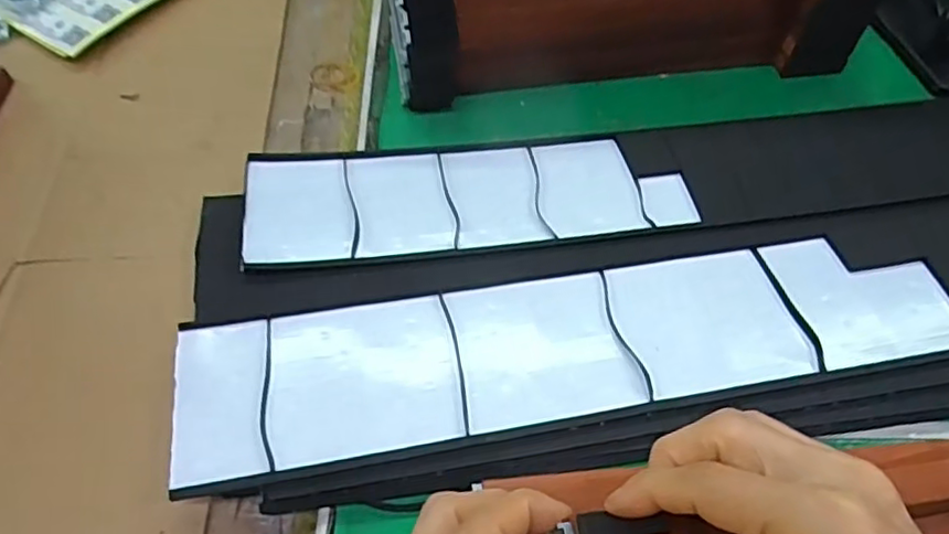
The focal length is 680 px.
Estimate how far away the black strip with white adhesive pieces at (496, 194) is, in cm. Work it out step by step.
Edges: (246, 213), (687, 188)
True size ≈ 29.4 cm
Size in the image = √((687 - 246)² + (213 - 188)²) = 442 px
Depth = focal length × true size / size in the image = 680 × 29.4 / 442 = 45.2 cm
